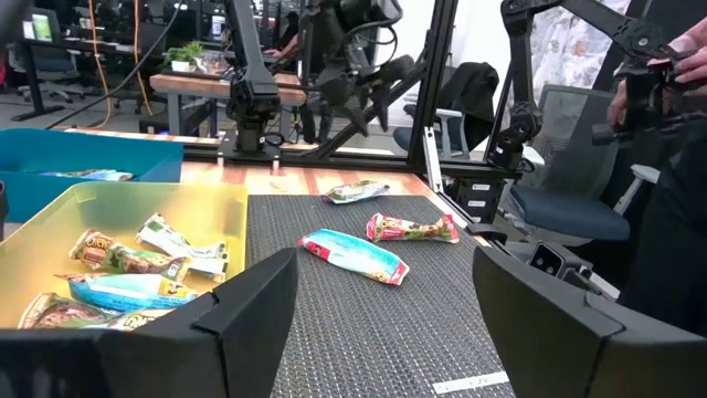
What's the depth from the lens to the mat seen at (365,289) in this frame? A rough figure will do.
I'd say 40 cm.
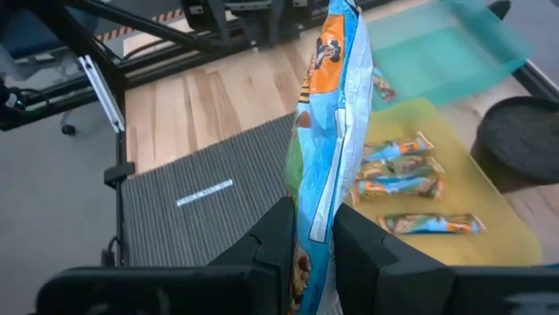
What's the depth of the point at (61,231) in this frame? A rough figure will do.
I'd say 143 cm.
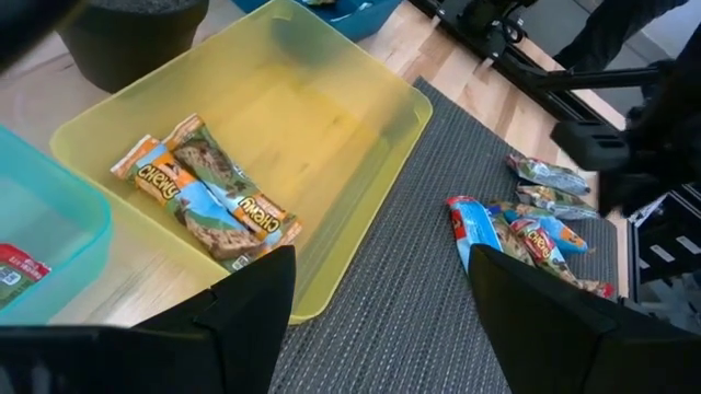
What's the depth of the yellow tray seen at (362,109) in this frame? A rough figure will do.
I'd say 39 cm.
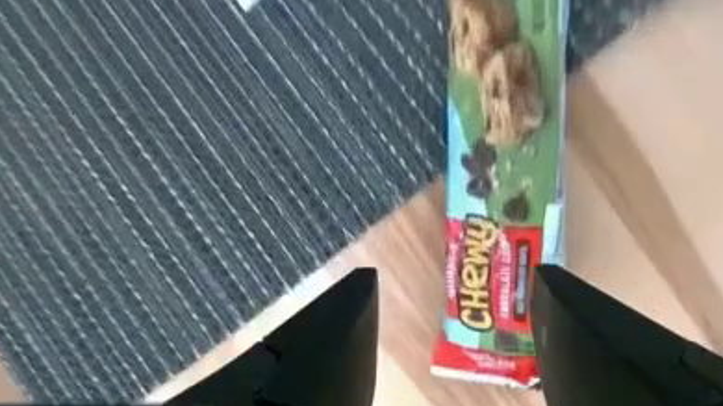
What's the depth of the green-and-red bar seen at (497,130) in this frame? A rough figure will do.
I'd say 17 cm.
